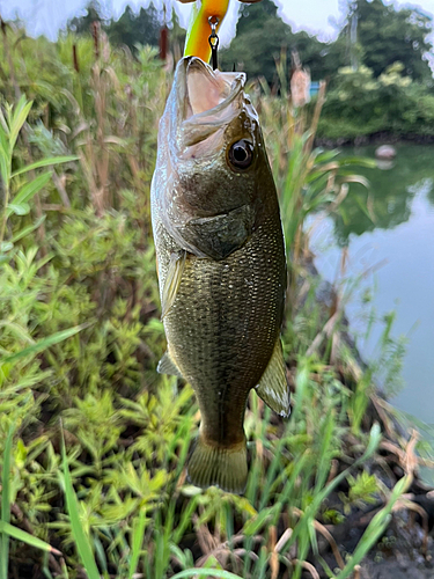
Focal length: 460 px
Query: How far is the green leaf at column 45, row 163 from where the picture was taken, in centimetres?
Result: 55.0 cm.
